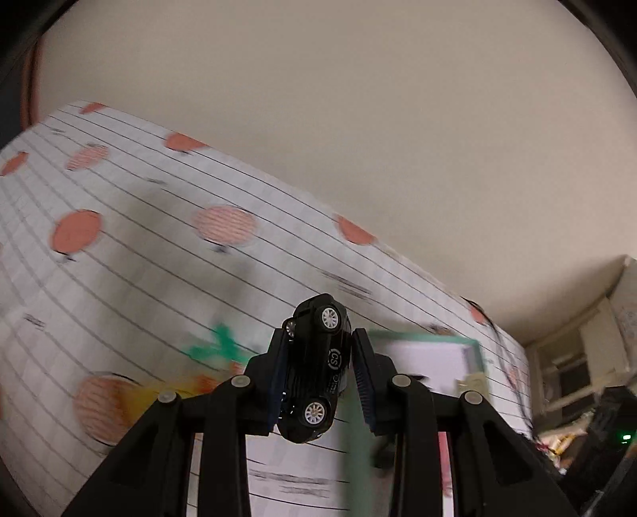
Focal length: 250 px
Tell me the distance between the camera and pixel (373, 164). I need it in centimeters.
32.1

Give me the depth of the black toy car located at (317, 370). I need it in centimeters.
10.0

How far do you reckon the black toy car located at (317, 370) is from pixel (377, 182) in centimeters?
31.0

Which has the larger depth value, pixel (409, 178) or pixel (151, 277)?
pixel (409, 178)

depth from camera for pixel (243, 107)
I need it in centimeters.
28.6

